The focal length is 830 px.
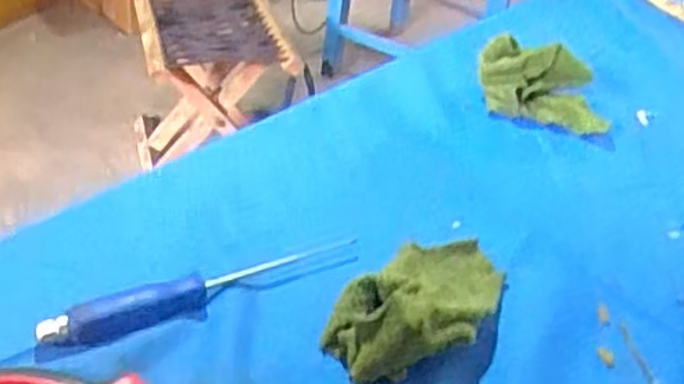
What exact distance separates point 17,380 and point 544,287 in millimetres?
308

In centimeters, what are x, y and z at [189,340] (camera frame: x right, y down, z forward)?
(-8.1, 7.9, 44.4)

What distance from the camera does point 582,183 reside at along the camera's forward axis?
0.619 meters

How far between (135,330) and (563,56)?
41.8cm

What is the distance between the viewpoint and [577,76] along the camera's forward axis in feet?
2.249

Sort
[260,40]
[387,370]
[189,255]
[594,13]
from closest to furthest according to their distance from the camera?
[387,370] < [189,255] < [594,13] < [260,40]

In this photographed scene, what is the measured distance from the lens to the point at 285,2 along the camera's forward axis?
238.1 centimetres

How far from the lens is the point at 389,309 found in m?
0.436

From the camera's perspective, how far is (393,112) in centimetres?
67.8

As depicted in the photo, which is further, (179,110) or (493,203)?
(179,110)

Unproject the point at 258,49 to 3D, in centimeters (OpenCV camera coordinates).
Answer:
(-15.0, -25.8, 149.8)

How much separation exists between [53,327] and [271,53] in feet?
3.724

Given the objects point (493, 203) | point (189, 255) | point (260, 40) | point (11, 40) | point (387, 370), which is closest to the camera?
point (387, 370)

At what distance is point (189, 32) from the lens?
155.3 cm

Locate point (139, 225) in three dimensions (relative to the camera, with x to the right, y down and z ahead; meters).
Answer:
(-0.124, 0.020, 0.506)

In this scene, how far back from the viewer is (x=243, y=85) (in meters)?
1.568

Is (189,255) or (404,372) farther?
(189,255)

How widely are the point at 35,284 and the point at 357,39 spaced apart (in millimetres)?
1707

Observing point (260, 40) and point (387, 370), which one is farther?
point (260, 40)

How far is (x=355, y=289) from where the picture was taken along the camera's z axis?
1.529 ft

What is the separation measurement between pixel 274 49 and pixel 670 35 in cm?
80.0

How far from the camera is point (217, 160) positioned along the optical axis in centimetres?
58.3

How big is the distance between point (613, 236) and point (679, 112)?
215 millimetres
